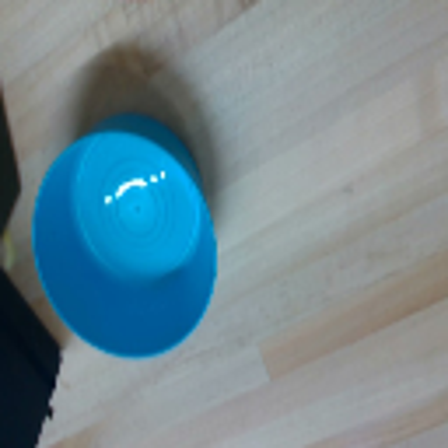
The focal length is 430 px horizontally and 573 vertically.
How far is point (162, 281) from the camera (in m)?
0.312
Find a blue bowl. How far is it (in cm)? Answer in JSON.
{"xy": [124, 243], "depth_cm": 31.1}
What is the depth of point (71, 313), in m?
0.289
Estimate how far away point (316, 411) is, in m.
0.377
